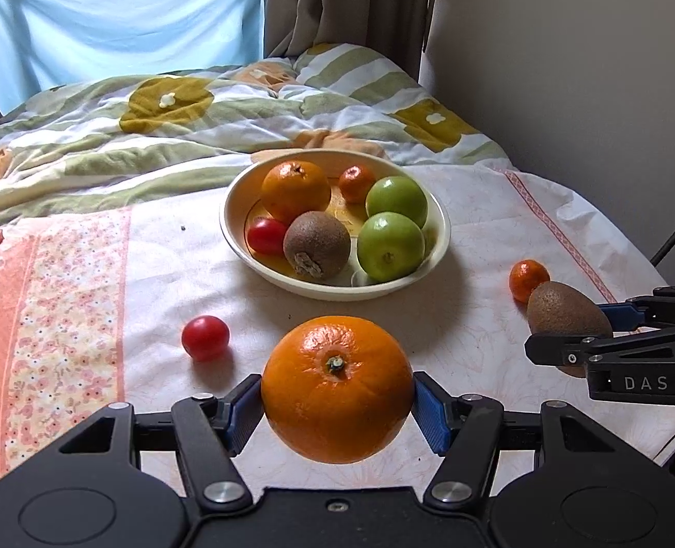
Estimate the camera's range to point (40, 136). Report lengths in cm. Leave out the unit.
76.5

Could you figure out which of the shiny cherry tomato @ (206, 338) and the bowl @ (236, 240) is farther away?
bowl

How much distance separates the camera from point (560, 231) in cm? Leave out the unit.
41.5

